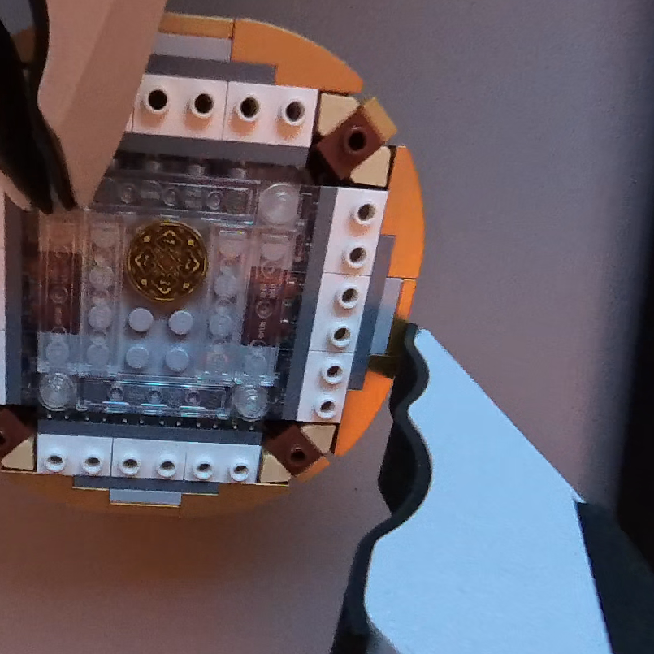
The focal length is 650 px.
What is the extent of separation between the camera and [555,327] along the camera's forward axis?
0.198 m

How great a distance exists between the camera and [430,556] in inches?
3.23

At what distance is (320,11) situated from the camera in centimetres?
16.3

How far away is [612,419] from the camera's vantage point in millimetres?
209
